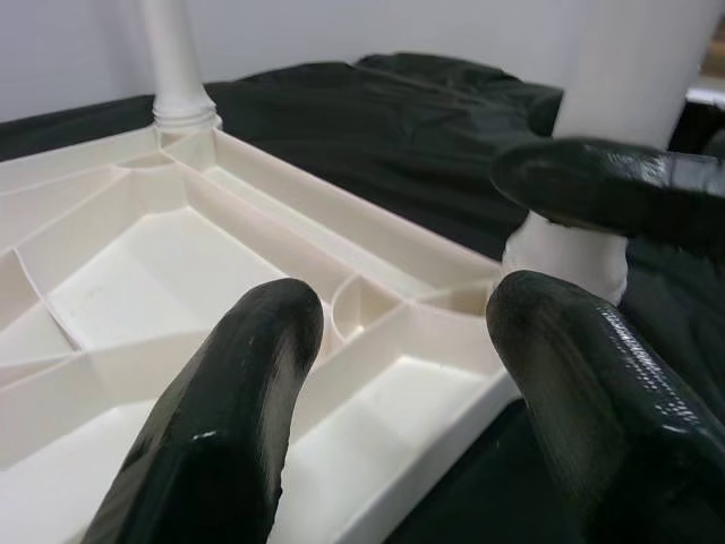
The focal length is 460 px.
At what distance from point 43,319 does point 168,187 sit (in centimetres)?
11.6

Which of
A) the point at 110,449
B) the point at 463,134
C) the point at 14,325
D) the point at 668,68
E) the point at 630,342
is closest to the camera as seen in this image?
the point at 630,342

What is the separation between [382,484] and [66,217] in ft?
0.722

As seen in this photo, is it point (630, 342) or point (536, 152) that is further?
point (536, 152)

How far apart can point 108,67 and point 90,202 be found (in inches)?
11.78

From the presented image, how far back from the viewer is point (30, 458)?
0.508 feet

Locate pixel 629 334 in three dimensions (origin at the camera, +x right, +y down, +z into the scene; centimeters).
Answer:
(3.9, 0.9, 6.7)

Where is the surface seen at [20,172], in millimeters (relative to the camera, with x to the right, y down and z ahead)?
(-207, -61, 273)

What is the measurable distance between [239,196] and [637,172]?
0.779 feet

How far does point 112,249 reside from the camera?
259 mm

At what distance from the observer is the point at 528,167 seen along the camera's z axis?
14.8 centimetres

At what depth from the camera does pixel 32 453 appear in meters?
0.156

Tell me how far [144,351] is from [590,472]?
171mm

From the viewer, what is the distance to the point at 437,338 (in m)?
0.188

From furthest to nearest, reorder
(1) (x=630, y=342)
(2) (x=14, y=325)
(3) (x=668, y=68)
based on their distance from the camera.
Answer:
1. (2) (x=14, y=325)
2. (3) (x=668, y=68)
3. (1) (x=630, y=342)

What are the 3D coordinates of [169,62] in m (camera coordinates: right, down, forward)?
(-0.138, -0.147, 0.318)

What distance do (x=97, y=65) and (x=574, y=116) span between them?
50.1 cm

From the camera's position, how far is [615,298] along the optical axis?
18.4 cm

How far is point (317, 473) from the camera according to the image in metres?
0.150

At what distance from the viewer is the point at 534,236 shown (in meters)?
0.176

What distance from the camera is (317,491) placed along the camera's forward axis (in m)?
0.144

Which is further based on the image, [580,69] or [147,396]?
[147,396]

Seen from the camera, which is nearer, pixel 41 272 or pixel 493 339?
pixel 493 339
